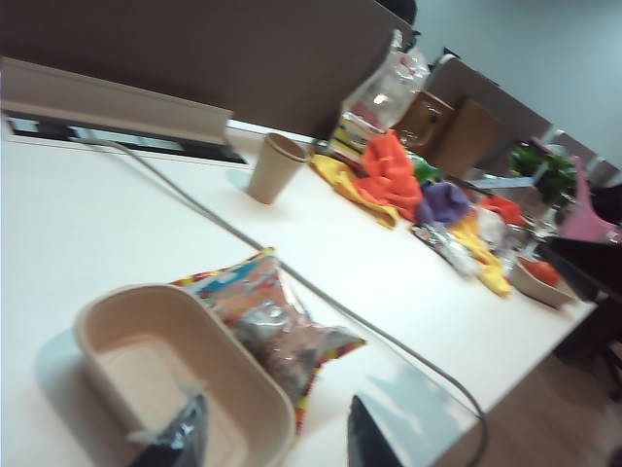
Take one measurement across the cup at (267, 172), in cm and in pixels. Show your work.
True size ~ 11.1 cm
Edge pixels: (251, 195), (292, 141)
Size in the image = sqrt((292 - 251)**2 + (195 - 141)**2) = 68 px
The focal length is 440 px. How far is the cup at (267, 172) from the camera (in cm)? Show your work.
Depth = focal length * true size / size in the image = 440 * 11.1 / 68 = 71.8 cm
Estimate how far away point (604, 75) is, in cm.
312.4
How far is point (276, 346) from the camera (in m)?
0.383
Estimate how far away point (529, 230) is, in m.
1.289
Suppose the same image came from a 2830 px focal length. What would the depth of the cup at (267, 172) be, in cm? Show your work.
Depth = focal length * true size / size in the image = 2830 * 11.1 / 68 = 462.0 cm
